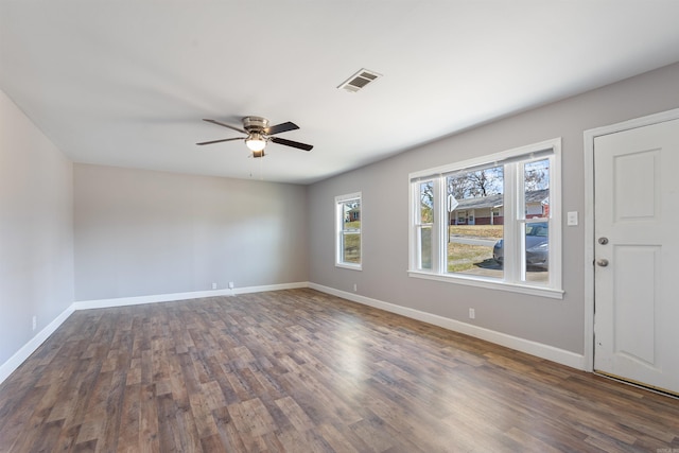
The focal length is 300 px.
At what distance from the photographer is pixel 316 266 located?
7.18 m

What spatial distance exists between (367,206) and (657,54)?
3.86m

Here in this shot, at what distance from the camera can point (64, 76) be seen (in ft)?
7.90

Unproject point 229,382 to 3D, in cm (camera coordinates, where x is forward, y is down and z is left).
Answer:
(259, 135, 95)

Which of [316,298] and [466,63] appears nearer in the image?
[466,63]

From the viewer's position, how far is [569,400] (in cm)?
224

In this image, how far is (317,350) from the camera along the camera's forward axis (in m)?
3.30

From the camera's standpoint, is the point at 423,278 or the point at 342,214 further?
the point at 342,214

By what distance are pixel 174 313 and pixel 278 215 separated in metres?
3.09

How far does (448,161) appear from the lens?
3982 millimetres

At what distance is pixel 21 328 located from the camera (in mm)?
3045

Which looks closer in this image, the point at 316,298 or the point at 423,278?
the point at 423,278

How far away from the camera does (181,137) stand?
3.92 meters

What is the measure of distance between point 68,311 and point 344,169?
17.1 feet

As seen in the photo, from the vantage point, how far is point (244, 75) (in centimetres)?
243

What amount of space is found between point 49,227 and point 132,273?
188 centimetres

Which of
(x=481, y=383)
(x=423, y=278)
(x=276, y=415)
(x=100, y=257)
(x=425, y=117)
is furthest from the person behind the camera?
(x=100, y=257)

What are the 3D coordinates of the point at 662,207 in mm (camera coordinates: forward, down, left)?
(2334, -149, -2522)

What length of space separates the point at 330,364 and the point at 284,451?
1.22 meters

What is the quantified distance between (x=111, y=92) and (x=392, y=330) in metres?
3.95

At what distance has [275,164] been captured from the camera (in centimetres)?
542

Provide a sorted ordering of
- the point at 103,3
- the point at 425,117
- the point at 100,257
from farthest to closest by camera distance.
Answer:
the point at 100,257, the point at 425,117, the point at 103,3

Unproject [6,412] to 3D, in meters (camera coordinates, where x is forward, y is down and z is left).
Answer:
(2.16, 1.34, 2.41)
